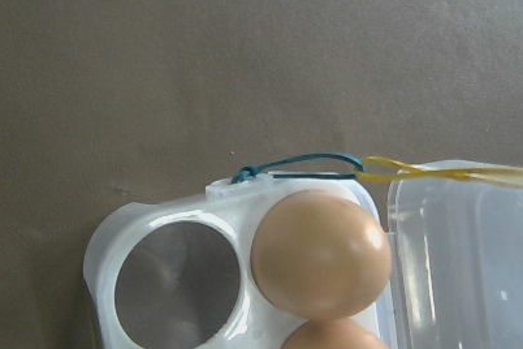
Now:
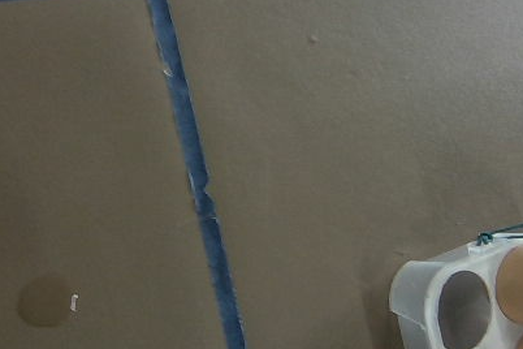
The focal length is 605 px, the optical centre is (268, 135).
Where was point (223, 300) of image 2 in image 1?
out of view
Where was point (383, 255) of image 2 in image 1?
[82, 189]
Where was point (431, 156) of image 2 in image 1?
[194, 45]
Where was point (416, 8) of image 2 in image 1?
out of view
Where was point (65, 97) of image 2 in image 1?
out of view
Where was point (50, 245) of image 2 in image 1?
out of view
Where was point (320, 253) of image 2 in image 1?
out of view
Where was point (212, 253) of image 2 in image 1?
out of view
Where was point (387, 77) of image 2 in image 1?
out of view
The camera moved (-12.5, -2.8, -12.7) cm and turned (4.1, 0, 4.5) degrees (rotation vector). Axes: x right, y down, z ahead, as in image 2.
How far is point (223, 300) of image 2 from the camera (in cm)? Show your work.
Match in image 1: out of view, so can't triangulate
Depth ≈ 29.0 cm
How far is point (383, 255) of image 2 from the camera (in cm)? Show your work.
Match in image 1: (82, 189)
Lens distortion: small
Without the rotation = (82, 189) rotated by (-4.1, 0, -4.5) degrees = (87, 248)
Shift in x = 87 − 383 = -296 px
Pixels from centre = 87 − 268 = -181 px
Depth = (focal length × move right − pixels from centre × move ahead) / shift = (605 × (-12.5) − (-181) × (-12.7)) / (-296) = (-7562.5 − 2298.7) / (-296) = -9861.2 / (-296) = 33.3 cm
